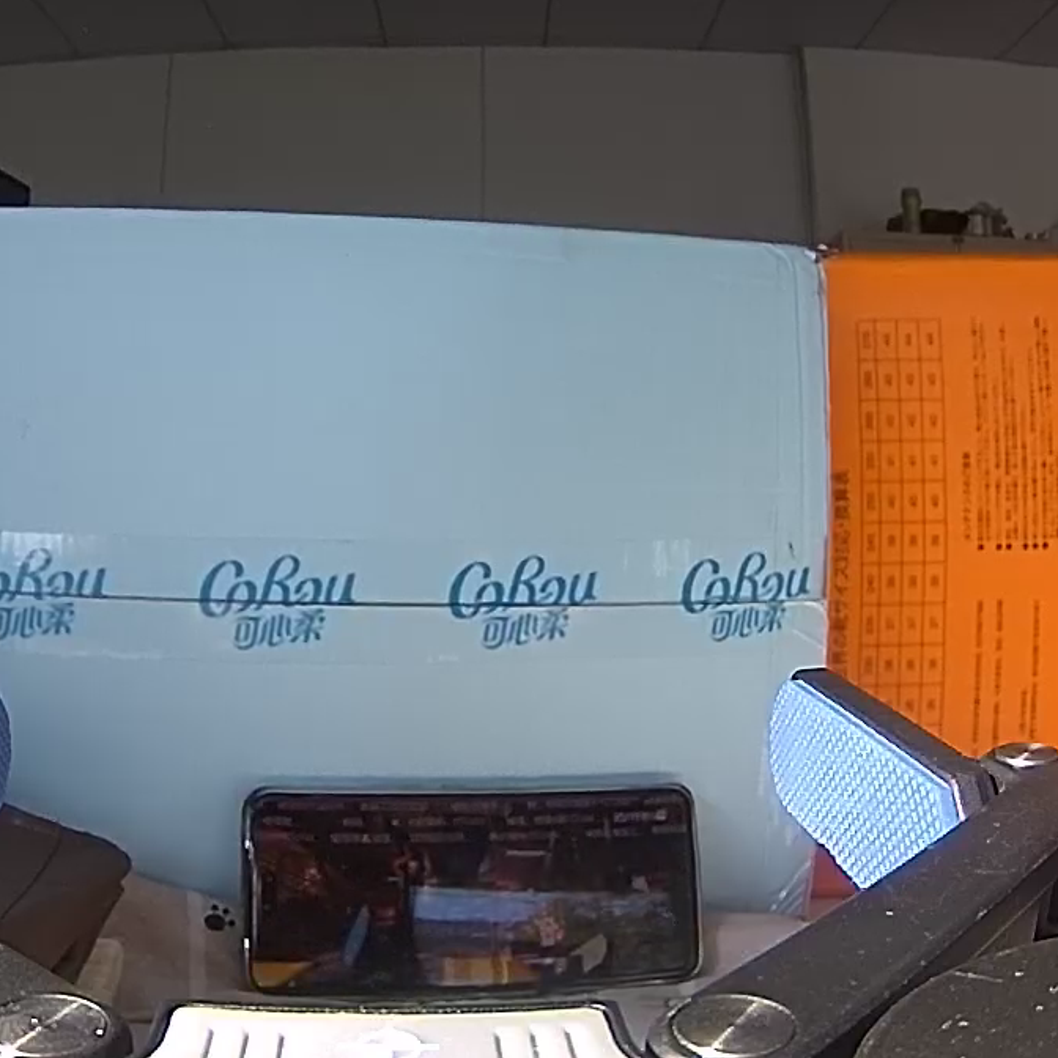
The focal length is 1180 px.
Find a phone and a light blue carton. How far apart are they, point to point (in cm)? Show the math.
Phone: pixel (507, 887), depth: about 37.7 cm
Light blue carton: pixel (252, 504), depth: about 40.3 cm
Offset in the image plane: about 15.7 cm
Depth offset = 40.3 - 37.7 = 2.6 cm
Distance = sqrt(offset in the image plane^2 + depth offset^2) = sqrt(15.7^2 + 2.6^2) = 15.9 cm
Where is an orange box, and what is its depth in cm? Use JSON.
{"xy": [1014, 418], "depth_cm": 46.4}
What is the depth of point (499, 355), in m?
0.419
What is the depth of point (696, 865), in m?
0.388
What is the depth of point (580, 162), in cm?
410.8
